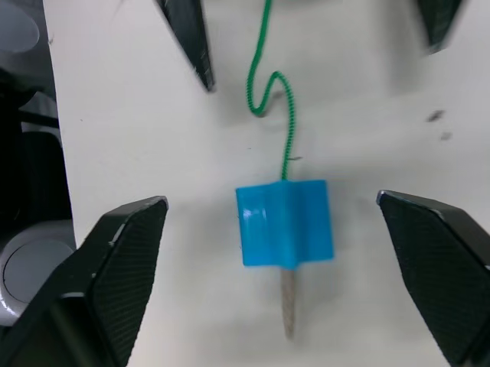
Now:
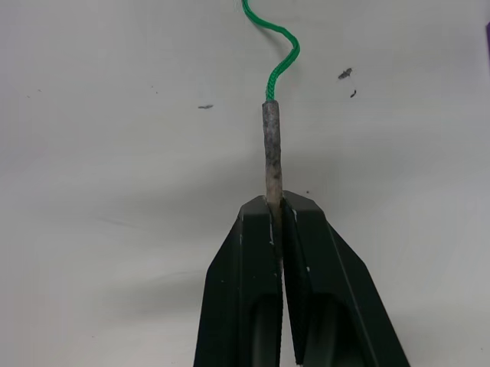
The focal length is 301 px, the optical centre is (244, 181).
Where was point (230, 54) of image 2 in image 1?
[309, 110]
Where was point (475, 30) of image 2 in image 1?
out of view
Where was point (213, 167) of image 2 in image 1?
hidden
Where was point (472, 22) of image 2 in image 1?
out of view
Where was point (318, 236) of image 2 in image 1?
on the gripper
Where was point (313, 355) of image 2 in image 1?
on the gripper
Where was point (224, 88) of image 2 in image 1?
[306, 143]
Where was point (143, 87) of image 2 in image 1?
[229, 147]
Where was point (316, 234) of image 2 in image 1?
on the gripper
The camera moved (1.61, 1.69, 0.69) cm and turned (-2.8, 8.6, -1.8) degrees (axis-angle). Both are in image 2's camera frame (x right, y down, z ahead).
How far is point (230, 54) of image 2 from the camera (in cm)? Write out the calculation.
Same point in image 1: (309, 110)
Lens distortion: small
Without the rotation = (309, 110) rotated by (2.8, -8.6, 1.8) degrees = (266, 97)
Shift in y = 97 - 54 = 43 px
Pixels from centre = 97 - 181 = -84 px
Depth = (focal length · move down - pixels from centre · move ahead) / shift = (301 · 1.69 - (-84) · 0.69) / 43 = (508.69 - (-57.96)) / 43 = 566.65 / 43 = 13.2 cm
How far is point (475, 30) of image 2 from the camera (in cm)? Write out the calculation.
Same point in image 1: out of view, so can't triangulate
Estimated depth ≈ 13.9 cm
